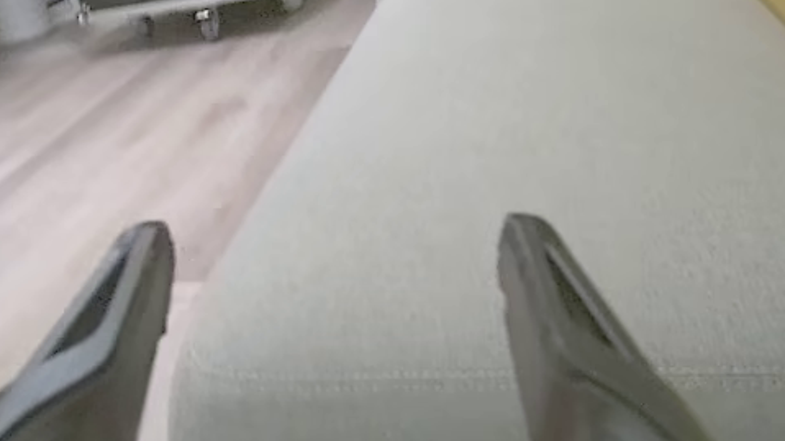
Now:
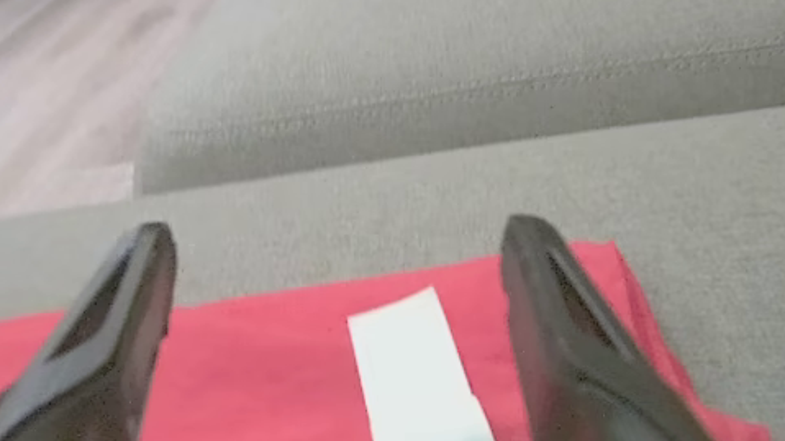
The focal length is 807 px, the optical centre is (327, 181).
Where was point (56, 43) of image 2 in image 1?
[129, 129]
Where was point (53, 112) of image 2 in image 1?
[118, 211]
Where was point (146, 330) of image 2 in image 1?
on the gripper
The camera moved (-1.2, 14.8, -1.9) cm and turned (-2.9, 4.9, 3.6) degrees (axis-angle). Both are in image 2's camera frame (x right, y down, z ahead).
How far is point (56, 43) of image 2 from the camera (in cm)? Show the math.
Match in image 1: (129, 129)
Lens distortion: small
Without the rotation = (129, 129) rotated by (2.9, -4.9, -3.6) degrees = (49, 101)
Parallax in y = 101 - 43 = 58 px
Pixels from centre = 101 - 181 = -80 px
Depth = (focal length · move down - pixels from centre · move ahead) / parallax = (807 · 14.8 - (-80) · (-1.9)) / 58 = (11943.6 - 152) / 58 = 11791.6 / 58 = 203.3 cm
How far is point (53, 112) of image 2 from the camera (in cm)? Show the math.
Match in image 1: (118, 211)
Lens distortion: small
Without the rotation = (118, 211) rotated by (2.9, -4.9, -3.6) degrees = (44, 186)
Parallax in y = 186 - 112 = 74 px
Pixels from centre = 186 - 181 = 5 px
Depth = (focal length · move down - pixels from centre · move ahead) / parallax = (807 · 14.8 - 5 · (-1.9)) / 74 = (11943.6 - (-9.5)) / 74 = 11953.1 / 74 = 161.5 cm
